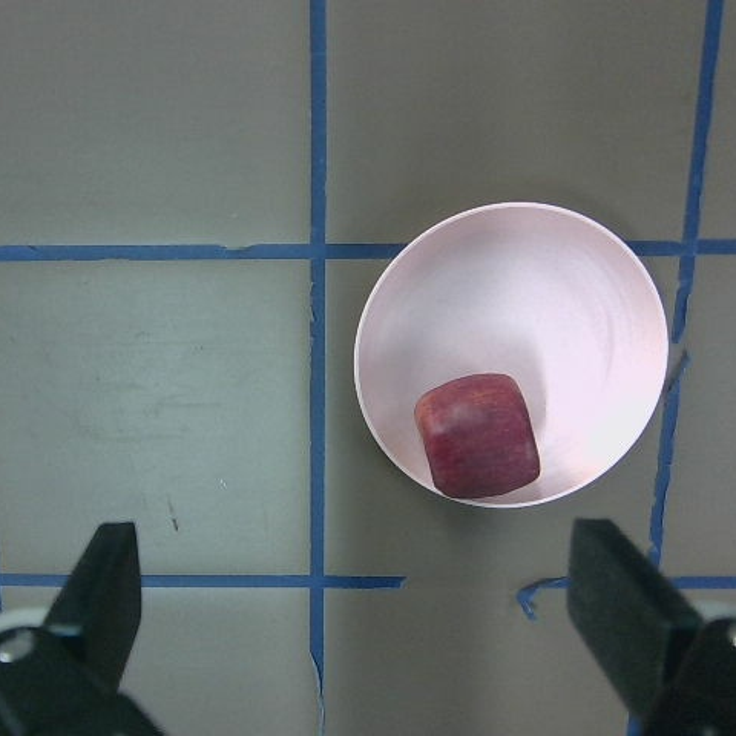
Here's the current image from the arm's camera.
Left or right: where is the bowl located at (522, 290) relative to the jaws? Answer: I'm going with right.
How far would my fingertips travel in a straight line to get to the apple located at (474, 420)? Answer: roughly 26.8 centimetres
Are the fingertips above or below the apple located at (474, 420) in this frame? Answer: In the frame, the fingertips are below the apple located at (474, 420).
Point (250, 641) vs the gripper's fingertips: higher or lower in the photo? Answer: Point (250, 641) is lower in the photo.
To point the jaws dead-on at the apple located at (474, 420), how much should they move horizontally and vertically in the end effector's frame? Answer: Go 8.3 centimetres right and 4.5 centimetres down.
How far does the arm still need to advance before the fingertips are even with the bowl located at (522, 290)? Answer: Approx. 32.1 centimetres.
